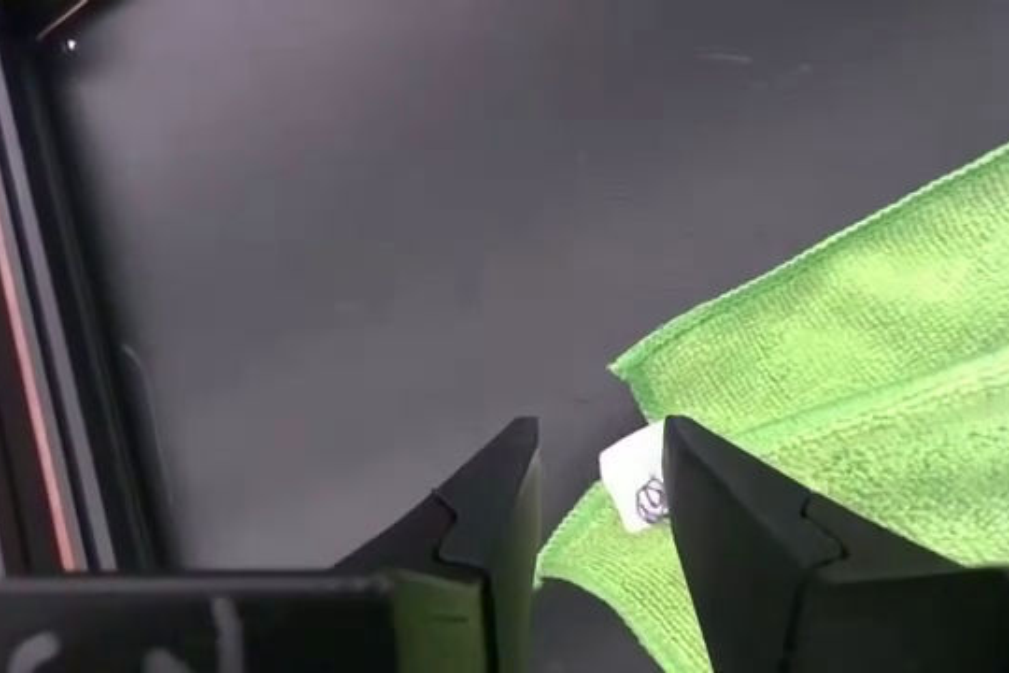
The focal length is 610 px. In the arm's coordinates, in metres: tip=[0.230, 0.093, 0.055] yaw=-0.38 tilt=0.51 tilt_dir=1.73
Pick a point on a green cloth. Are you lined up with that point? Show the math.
Green cloth: at (914, 367)
Going straight down, the gripper lands at: (647, 429)
Offset right in the image ~ 0.066 m
Offset up in the image ~ 0.016 m
Image right, in the arm's axes = (cos(yaw), sin(yaw)) = (cos(-0.38), sin(-0.38)) = (0.929, -0.371)
Image up, in the arm's axes = (-sin(yaw), cos(yaw)) = (0.371, 0.929)
Move = offset right * image right + offset up * image up = 0.066 * (0.929, -0.371) + 0.016 * (0.371, 0.929) = (0.067, -0.010) m
Target = tip + move = (0.230, 0.093) + (0.067, -0.010) = (0.297, 0.083) m
Length of the move = sqrt(0.067**2 + (-0.010)**2) = 0.068 m
Lined up (within 0.02 m)? 0.068 >= 0.02, so no
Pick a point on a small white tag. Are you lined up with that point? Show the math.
Small white tag: at (649, 511)
Going straight down, the gripper lands at: (647, 429)
Offset right in the image ~ 0.004 m
Offset up in the image ~ -0.017 m
Image right, in the arm's axes = (cos(yaw), sin(yaw)) = (cos(-0.38), sin(-0.38)) = (0.929, -0.371)
Image up, in the arm's axes = (-sin(yaw), cos(yaw)) = (0.371, 0.929)
Move = offset right * image right + offset up * image up = 0.004 * (0.929, -0.371) + (-0.017) * (0.371, 0.929) = (-0.003, -0.017) m
Target = tip + move = (0.230, 0.093) + (-0.003, -0.017) = (0.227, 0.076) m
Length of the move = sqrt((-0.003)**2 + (-0.017)**2) = 0.017 m
Lined up (within 0.02 m)? 0.017 < 0.02, so yes
